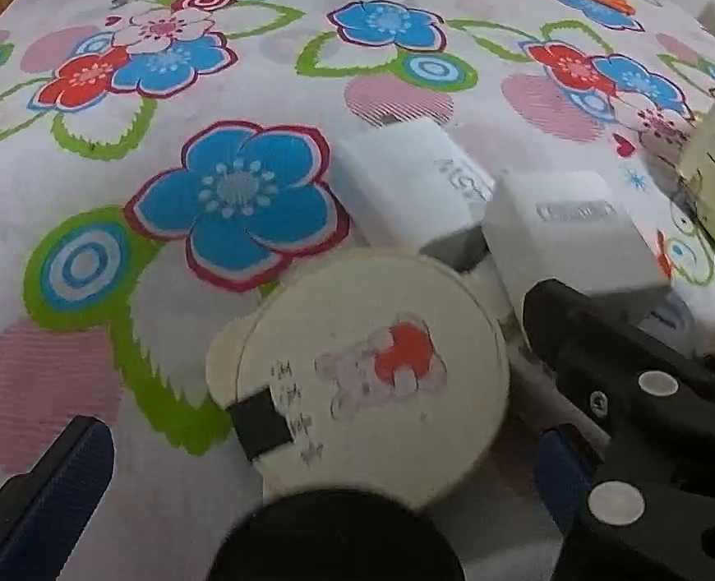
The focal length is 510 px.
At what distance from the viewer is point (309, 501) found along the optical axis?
0.093 metres

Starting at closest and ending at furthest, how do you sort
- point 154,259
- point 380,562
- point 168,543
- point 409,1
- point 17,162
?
point 380,562 → point 168,543 → point 154,259 → point 17,162 → point 409,1

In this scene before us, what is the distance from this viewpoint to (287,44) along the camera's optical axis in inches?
10.48

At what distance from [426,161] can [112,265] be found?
0.384 ft

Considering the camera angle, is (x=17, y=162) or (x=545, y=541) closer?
(x=545, y=541)

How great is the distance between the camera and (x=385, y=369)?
0.127 meters

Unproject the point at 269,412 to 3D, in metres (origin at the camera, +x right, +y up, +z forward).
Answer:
(-0.023, -0.032, 0.128)

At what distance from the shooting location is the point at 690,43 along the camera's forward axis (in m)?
0.355

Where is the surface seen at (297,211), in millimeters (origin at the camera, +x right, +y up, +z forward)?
(-22, 29, 186)

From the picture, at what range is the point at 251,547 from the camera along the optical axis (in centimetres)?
9.1

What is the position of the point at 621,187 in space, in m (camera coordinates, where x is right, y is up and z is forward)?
(0.125, 0.047, 0.211)

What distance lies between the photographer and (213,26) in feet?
0.923

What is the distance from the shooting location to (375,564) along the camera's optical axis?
0.288 ft

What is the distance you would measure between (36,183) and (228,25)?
0.165m

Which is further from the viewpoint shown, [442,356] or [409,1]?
[409,1]

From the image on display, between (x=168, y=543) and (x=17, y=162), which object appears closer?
(x=168, y=543)

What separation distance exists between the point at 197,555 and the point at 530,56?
312 millimetres

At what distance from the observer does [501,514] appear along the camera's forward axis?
0.126 m

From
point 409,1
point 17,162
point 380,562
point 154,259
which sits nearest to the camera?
point 380,562

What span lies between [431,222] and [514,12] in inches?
10.71

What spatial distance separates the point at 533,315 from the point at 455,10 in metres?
0.290

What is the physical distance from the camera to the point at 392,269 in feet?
0.455

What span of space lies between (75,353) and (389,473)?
0.105m
